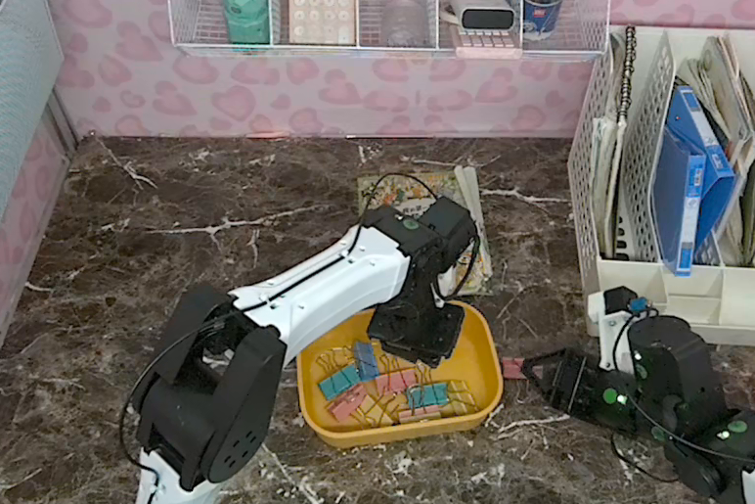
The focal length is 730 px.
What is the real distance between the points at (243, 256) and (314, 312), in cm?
52.0
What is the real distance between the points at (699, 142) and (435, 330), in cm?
40.9
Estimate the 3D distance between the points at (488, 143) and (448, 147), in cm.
6.8
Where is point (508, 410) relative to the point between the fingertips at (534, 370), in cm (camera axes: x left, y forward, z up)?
1.7, 7.6, -6.9
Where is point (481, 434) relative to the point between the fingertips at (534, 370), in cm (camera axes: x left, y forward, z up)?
5.4, 5.6, -9.2
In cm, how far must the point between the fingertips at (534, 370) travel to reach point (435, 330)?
12.9
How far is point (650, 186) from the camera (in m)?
1.028
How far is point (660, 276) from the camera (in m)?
0.950
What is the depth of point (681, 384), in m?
0.644
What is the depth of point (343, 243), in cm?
66.1
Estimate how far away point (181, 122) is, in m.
1.243
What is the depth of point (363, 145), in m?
1.228
